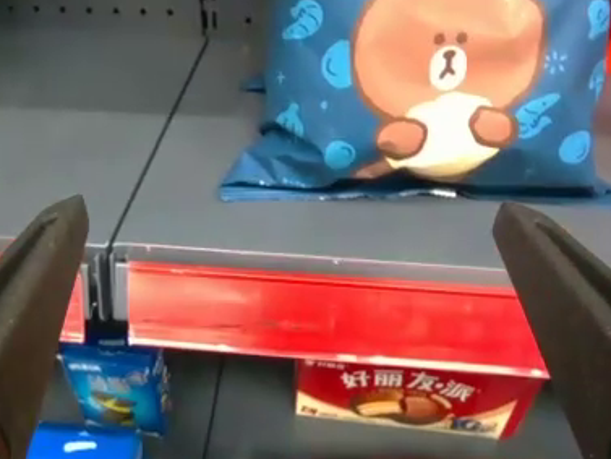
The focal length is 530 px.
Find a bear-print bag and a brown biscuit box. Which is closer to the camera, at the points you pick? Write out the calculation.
Bear-print bag: at (433, 78), depth ≈ 25.0 cm
Brown biscuit box: at (444, 401), depth ≈ 61.7 cm
Comparison: 25.0 < 61.7
Answer: bear-print bag
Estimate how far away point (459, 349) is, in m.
0.249
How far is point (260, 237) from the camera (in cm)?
26.3
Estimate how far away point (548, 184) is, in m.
0.281
